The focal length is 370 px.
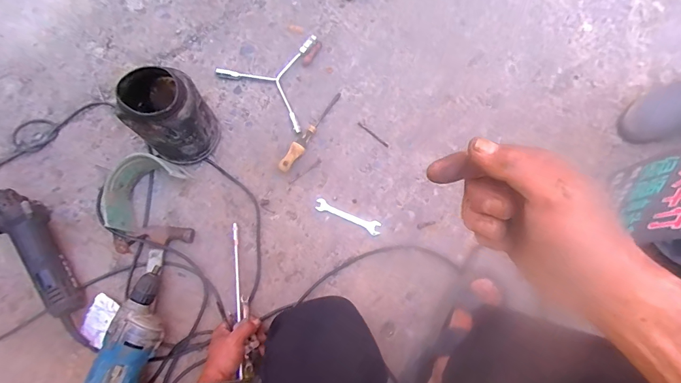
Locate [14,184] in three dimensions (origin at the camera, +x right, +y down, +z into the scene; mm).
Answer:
(-701, -15, 799)

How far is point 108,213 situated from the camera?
0.724 metres

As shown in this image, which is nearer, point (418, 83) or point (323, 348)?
point (323, 348)

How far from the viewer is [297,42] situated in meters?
0.865

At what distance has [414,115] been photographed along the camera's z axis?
835 millimetres

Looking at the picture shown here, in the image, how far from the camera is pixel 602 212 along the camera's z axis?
21.0 cm

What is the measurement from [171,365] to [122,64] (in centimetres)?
66.8

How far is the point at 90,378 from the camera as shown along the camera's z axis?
62.0 cm

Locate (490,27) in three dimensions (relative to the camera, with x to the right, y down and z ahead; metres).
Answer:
(0.354, -0.388, 0.879)

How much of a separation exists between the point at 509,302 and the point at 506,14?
66.7 centimetres

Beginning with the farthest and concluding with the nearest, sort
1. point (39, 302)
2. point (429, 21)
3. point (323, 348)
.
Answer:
1. point (429, 21)
2. point (39, 302)
3. point (323, 348)

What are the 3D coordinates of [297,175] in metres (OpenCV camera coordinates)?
(-0.094, -0.035, 0.802)

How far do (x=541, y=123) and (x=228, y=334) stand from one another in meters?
0.788

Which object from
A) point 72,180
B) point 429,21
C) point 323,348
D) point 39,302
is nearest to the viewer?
point 323,348

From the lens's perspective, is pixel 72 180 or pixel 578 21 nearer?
pixel 72 180

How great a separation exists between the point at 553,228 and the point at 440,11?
819 millimetres

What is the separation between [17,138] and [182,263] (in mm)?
489

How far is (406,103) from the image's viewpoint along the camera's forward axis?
0.841 meters

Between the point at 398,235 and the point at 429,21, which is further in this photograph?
the point at 429,21

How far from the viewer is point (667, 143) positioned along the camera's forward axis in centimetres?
81.3

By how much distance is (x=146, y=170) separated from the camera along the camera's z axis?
77.5 centimetres

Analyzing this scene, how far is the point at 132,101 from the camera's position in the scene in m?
0.705

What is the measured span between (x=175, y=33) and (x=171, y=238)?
476mm
